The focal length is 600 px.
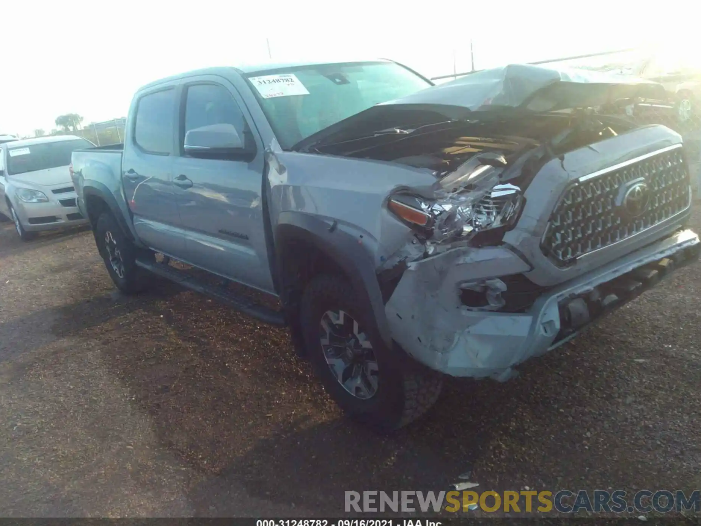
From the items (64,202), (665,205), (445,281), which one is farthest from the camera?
(64,202)

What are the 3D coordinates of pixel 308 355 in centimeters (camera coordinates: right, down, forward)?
(-24, 53, 341)

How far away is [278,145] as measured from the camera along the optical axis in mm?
3467

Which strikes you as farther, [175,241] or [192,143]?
[175,241]

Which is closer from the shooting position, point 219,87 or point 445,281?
point 445,281

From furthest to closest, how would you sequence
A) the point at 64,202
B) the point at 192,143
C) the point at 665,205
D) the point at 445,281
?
the point at 64,202, the point at 192,143, the point at 665,205, the point at 445,281

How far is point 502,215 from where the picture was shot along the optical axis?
8.08ft

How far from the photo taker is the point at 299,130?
12.0 feet

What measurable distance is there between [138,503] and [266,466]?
62 cm

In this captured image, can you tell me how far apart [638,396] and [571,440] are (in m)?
0.55

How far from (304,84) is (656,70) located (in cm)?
750

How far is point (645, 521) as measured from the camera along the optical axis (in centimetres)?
234

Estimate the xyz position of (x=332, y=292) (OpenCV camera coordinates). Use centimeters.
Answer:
(-9, 15, 300)

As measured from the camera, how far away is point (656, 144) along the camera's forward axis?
296 centimetres

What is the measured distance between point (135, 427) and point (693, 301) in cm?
383

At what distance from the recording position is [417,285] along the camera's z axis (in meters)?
2.49

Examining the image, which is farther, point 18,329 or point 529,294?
point 18,329

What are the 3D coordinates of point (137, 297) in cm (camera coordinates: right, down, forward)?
(-221, 36, 620)

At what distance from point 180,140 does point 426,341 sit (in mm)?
2828

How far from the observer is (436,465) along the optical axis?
112 inches

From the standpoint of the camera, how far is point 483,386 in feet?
11.5

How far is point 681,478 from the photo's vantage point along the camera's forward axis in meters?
2.52

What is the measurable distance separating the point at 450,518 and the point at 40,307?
208 inches
